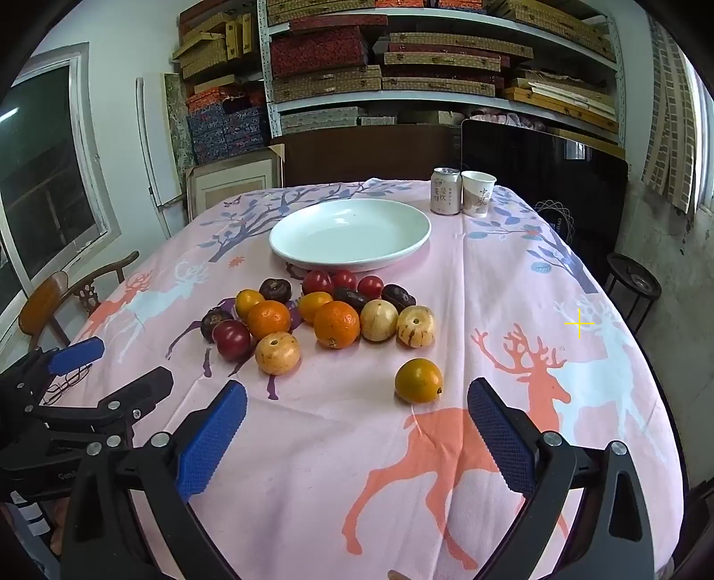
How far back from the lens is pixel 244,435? 197 mm.
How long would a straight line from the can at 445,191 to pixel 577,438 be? 474 mm.
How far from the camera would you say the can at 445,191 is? 491 mm.
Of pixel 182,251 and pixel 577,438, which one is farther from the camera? Pixel 182,251.
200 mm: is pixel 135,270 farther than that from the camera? Yes.
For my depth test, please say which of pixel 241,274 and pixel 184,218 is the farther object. Pixel 184,218.
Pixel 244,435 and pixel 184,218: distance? 1689 mm.
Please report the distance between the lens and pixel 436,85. 914 mm.
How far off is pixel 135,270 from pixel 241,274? 296 mm.
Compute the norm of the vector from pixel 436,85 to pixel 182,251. 1219 mm.
